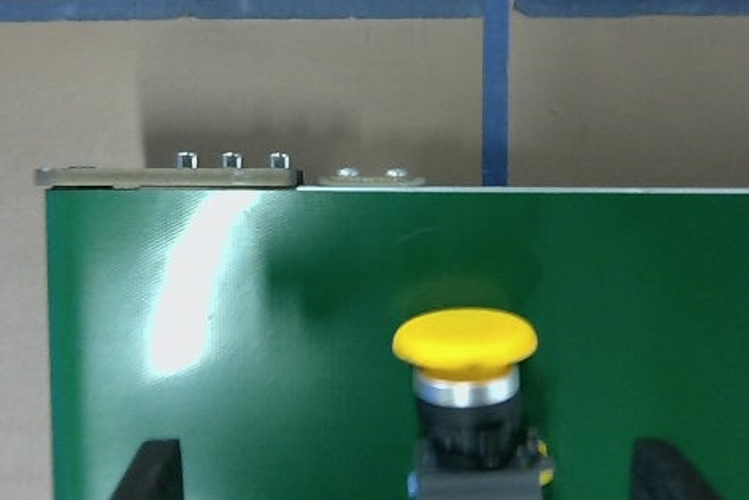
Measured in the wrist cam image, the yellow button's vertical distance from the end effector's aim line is 0.003 m up.
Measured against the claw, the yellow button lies right.
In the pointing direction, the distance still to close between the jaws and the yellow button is 0.064 m.
